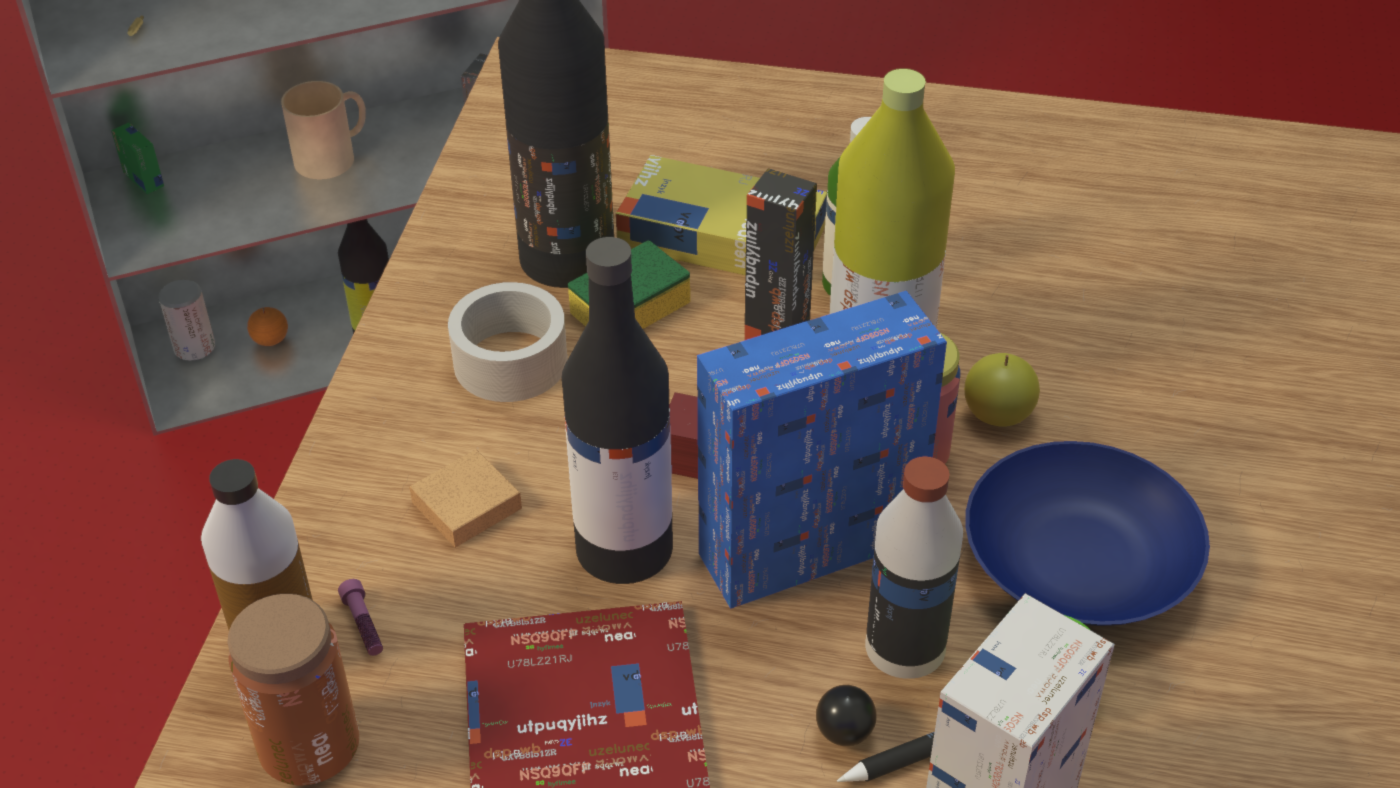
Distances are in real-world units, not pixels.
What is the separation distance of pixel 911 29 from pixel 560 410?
7.369ft

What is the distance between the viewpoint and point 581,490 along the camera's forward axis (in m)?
1.33

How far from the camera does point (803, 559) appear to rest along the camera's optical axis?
4.470 ft

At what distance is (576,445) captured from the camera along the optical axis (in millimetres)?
1294

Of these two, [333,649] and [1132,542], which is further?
[1132,542]

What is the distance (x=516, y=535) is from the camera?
1.42m

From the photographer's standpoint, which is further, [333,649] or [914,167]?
[914,167]

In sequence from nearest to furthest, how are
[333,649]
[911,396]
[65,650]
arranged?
[333,649] < [911,396] < [65,650]

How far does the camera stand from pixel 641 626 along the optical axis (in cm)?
134.3

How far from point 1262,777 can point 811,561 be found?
1.165 feet

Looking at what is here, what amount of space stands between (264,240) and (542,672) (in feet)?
4.83

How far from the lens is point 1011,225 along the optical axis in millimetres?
1685

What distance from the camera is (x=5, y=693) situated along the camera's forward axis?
2453mm

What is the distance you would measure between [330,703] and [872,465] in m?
0.42

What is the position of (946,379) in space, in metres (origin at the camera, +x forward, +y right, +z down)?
(1.388, 0.189, -0.011)

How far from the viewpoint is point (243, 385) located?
112.69 inches

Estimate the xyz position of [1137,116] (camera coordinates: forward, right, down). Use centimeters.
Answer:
(180.4, 43.6, -27.7)

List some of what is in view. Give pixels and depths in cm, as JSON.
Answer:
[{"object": "bottle", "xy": [914, 574], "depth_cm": 123.7}, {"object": "bowl", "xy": [1087, 532], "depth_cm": 141.3}]
